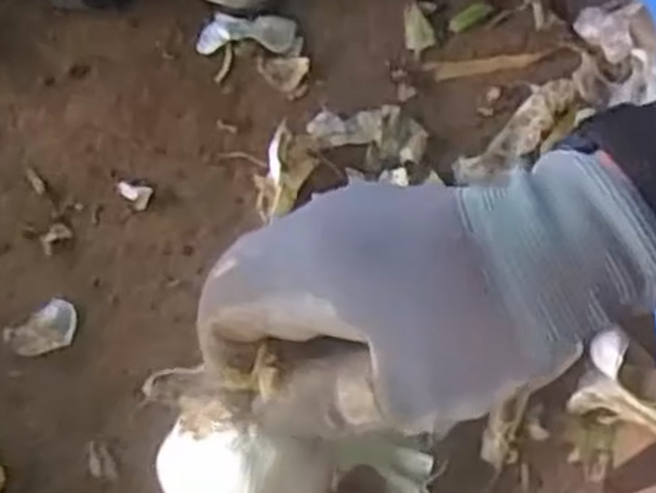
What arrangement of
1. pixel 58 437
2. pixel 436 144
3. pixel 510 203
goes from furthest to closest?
pixel 436 144 → pixel 58 437 → pixel 510 203

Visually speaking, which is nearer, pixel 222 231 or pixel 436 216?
pixel 436 216

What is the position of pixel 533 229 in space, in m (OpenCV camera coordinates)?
(0.059, -0.005, 0.267)

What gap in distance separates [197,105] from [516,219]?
464mm

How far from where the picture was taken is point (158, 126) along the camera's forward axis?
688 mm

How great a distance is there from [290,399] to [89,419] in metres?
0.36

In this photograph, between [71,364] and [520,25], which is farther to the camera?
[520,25]

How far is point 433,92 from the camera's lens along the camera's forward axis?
0.69 metres

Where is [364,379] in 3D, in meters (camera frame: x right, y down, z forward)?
(0.011, 0.039, 0.274)

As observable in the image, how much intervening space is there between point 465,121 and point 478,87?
2.9 centimetres

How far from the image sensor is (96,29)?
2.329ft

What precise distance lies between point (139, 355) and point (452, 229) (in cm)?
39.1

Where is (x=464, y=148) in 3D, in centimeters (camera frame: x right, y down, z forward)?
(9.9, -7.1, 67.8)

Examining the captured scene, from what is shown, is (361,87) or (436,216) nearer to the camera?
(436,216)

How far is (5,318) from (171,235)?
12.5 cm

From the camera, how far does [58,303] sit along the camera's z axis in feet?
2.08

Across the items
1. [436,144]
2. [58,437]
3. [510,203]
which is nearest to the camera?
[510,203]

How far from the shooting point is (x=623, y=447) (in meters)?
0.58

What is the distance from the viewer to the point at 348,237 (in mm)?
273

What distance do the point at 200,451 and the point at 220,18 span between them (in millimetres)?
479

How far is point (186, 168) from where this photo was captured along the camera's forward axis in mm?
678

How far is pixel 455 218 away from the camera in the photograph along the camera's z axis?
0.27 metres

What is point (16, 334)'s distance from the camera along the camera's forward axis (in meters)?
0.63
